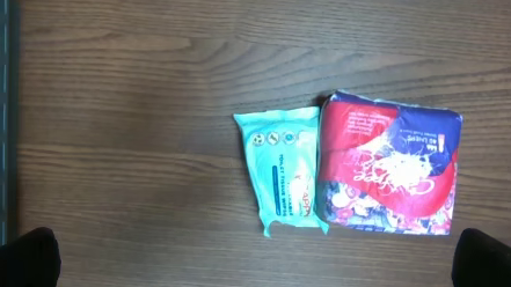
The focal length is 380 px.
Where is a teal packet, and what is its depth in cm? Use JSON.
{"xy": [279, 132], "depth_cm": 37.7}
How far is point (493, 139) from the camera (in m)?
0.415
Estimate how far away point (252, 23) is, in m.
0.404
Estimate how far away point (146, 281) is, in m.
0.395
